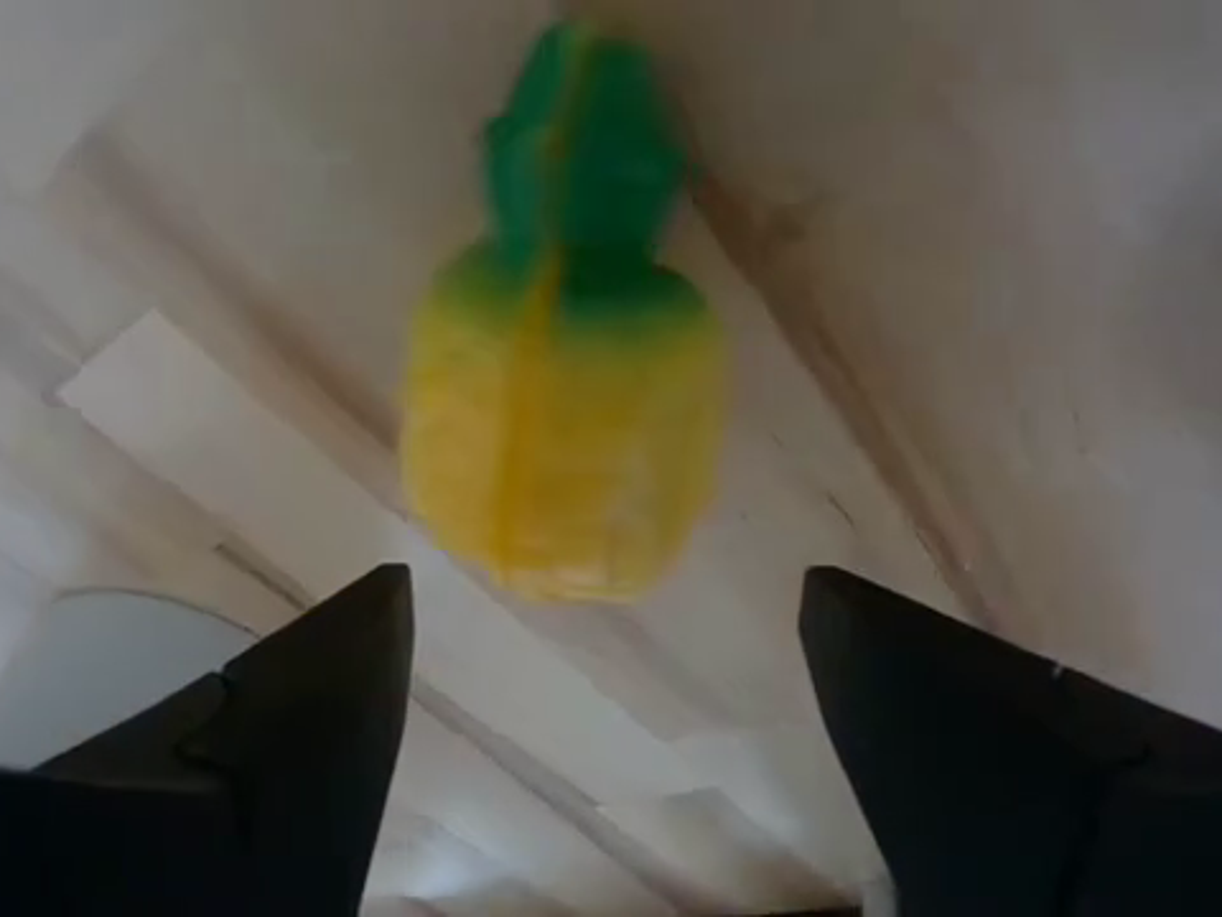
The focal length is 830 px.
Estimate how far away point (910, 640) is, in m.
0.082
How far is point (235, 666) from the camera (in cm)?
7.6
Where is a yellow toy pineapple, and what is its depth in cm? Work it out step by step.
Location: (563, 436)
Edge pixels: (426, 294), (719, 334)
Apparent span = sqrt((719 - 426)**2 + (334 - 294)**2) = 296 px
Real span ~ 4.2 cm
Distance = focal length * real span / apparent span = 830 * 4.2 / 296 = 11.8 cm
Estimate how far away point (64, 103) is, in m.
0.131
